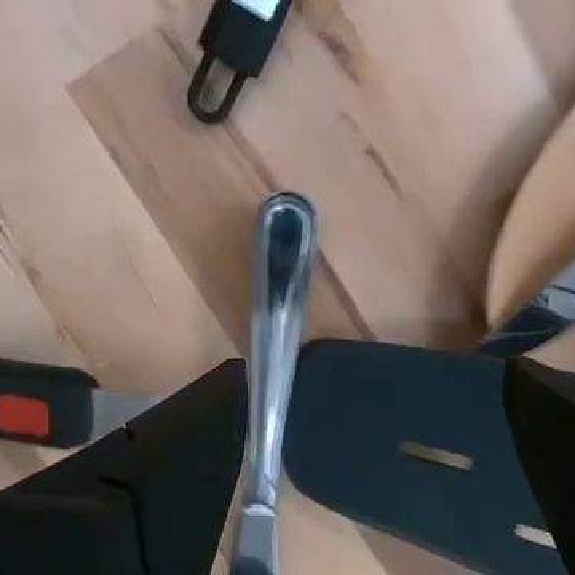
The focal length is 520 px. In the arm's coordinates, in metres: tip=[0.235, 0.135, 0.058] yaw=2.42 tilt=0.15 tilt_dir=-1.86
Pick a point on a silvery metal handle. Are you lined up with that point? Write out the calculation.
Silvery metal handle: at (285, 249)
Going straight down, the gripper lands at: (378, 285)
Offset right in the image ≈ -0.032 m
Offset up in the image ≈ 0.016 m
Image right, in the arm's axes = (cos(yaw), sin(yaw)) = (cos(2.42), sin(2.42)) = (-0.751, 0.661)
Image up, in the arm's axes = (-sin(yaw), cos(yaw)) = (-0.661, -0.751)
Move = offset right * image right + offset up * image up = -0.032 * (-0.751, 0.661) + 0.016 * (-0.661, -0.751) = (0.013, -0.033) m
New position = tip + move = (0.235, 0.135) + (0.013, -0.033) = (0.248, 0.102) m
Length of the move = sqrt(0.013^2 + (-0.033)^2) = 0.035 m
Lined up (within 0.02 m)? 0.035 >= 0.02, so no
